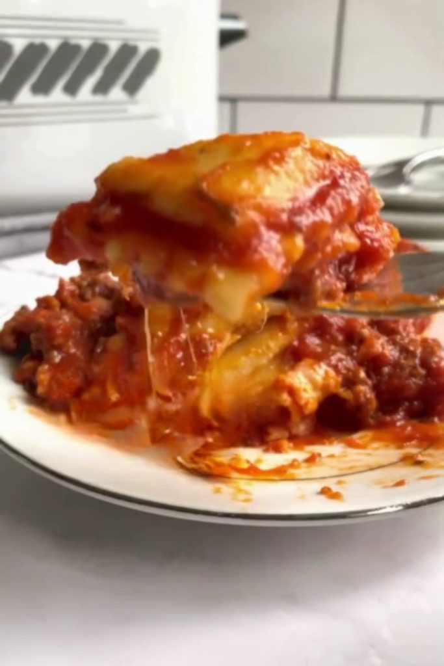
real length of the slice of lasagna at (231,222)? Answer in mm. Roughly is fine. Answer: About 95 mm.
